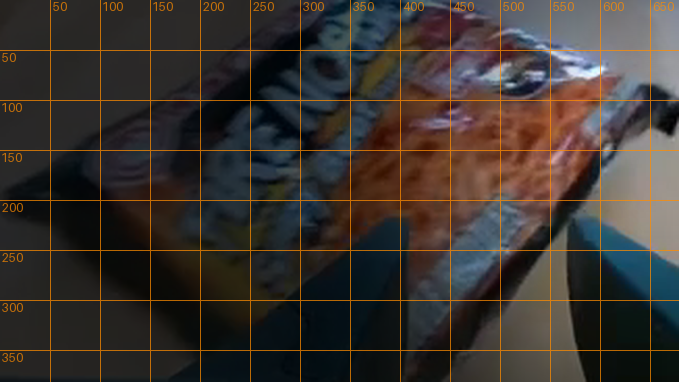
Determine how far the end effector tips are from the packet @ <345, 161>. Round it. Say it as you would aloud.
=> six centimetres
